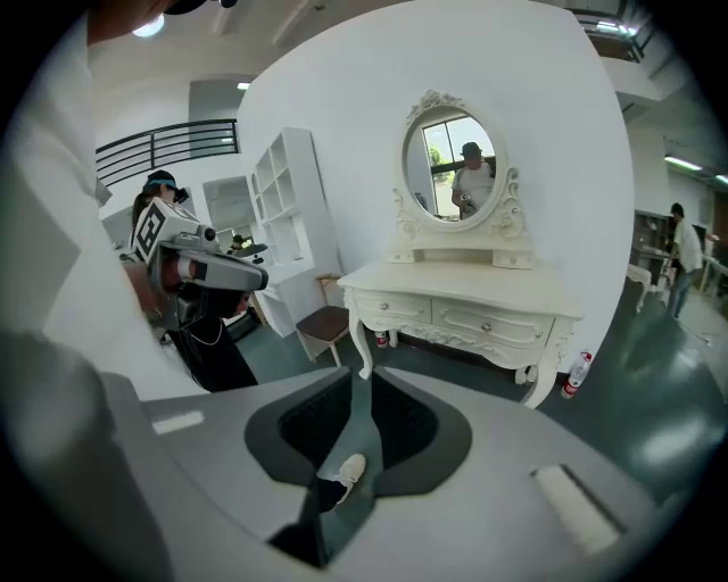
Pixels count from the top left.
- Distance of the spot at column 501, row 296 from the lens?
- Roughly 451 millimetres from the viewpoint.
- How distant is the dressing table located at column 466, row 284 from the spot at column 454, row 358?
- It's about 842 millimetres.
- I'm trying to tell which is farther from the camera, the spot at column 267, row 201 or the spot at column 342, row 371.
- That's the spot at column 267, row 201.
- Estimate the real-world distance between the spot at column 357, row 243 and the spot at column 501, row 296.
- The distance is about 1087 millimetres.
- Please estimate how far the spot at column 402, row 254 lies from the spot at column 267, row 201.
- I'd say 1672 millimetres.
